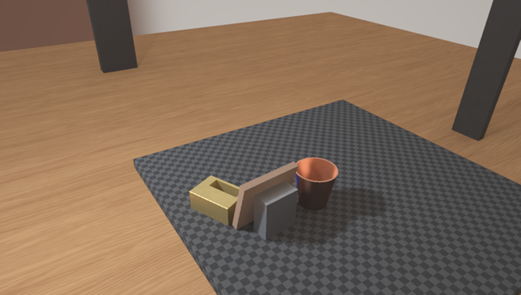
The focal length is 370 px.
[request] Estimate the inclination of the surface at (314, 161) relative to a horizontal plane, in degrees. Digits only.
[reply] 80
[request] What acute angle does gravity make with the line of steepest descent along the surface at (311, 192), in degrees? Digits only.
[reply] 9
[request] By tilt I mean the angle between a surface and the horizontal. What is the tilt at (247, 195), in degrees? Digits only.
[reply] 76
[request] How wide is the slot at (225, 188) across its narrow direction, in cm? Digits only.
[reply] 2.5
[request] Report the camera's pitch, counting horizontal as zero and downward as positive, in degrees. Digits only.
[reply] 31
